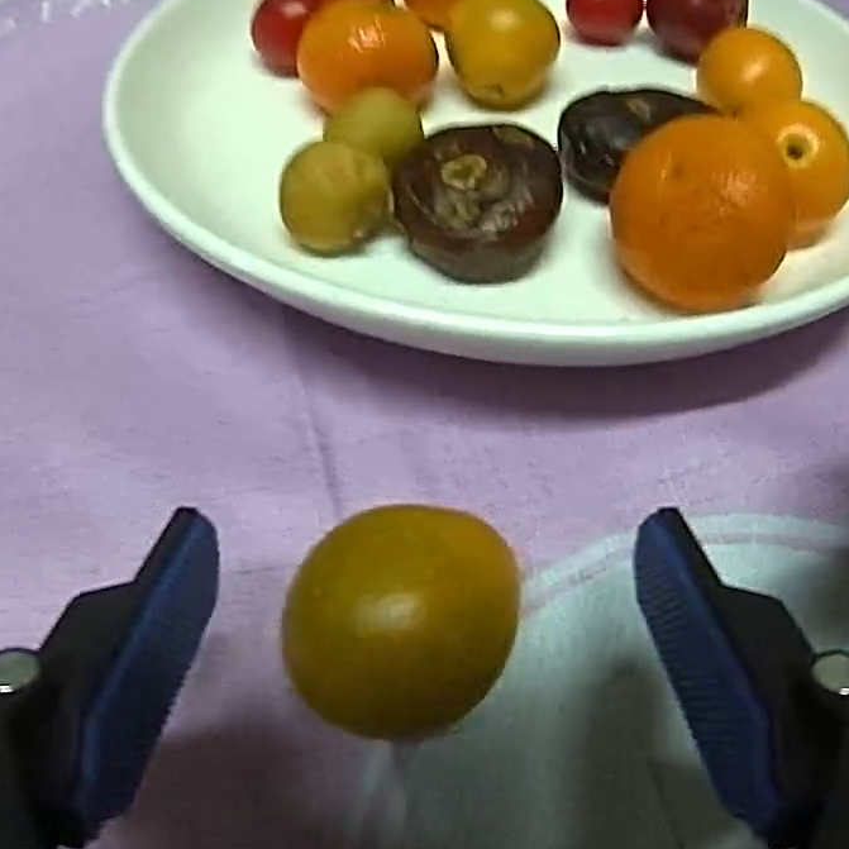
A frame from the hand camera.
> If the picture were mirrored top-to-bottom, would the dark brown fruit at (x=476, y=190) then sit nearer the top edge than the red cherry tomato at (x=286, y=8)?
yes
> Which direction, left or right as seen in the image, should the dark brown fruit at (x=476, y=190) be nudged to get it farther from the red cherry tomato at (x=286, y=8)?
right
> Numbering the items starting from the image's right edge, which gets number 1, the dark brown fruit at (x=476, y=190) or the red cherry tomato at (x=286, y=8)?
the dark brown fruit
